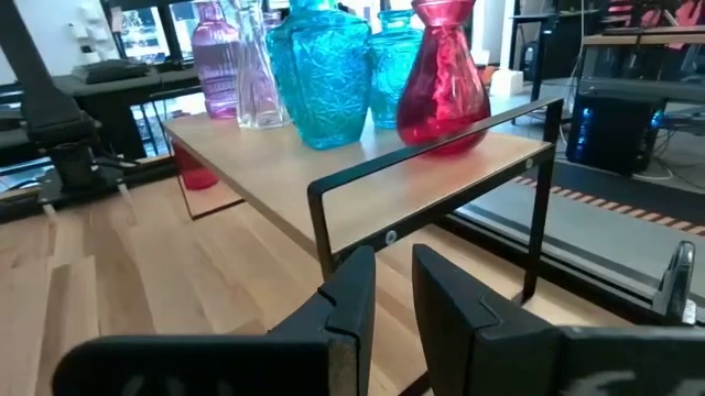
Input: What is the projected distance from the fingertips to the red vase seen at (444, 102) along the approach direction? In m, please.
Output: 0.153 metres forward.
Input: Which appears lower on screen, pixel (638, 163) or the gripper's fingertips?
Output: In the picture, the gripper's fingertips appear lower than pixel (638, 163).
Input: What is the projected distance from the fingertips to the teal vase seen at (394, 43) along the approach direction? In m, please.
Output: 0.225 metres forward.
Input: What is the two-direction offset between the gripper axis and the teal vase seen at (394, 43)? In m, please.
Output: The in-plane displacement from the gripper axis to the teal vase seen at (394, 43) amounts to 0.018 metres right and 0.072 metres up.
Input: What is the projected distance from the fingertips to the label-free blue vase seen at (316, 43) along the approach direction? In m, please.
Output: 0.180 metres forward.
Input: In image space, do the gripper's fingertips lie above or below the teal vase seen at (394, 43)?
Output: In the picture, the gripper's fingertips are below the teal vase seen at (394, 43).
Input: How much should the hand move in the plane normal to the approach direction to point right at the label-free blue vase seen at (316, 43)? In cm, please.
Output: It's 4.2 centimetres left and 7.0 centimetres up in the gripper's frame.
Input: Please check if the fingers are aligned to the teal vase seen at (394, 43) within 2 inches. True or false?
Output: False.
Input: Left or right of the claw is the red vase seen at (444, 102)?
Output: That's right.
